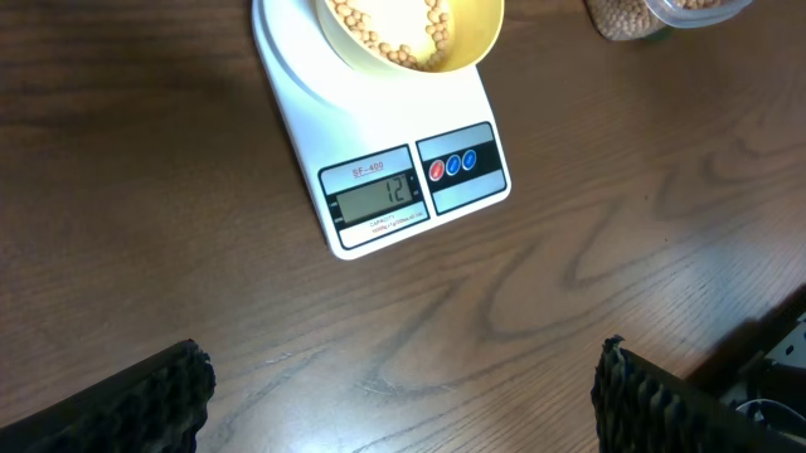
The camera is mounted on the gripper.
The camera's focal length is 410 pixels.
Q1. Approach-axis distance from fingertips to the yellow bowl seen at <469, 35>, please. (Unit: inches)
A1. 9.0 inches

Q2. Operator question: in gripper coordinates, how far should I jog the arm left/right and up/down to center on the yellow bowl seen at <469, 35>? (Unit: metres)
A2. 0.042 metres to the right, 0.067 metres up

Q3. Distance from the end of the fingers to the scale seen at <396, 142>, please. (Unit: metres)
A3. 0.208 metres

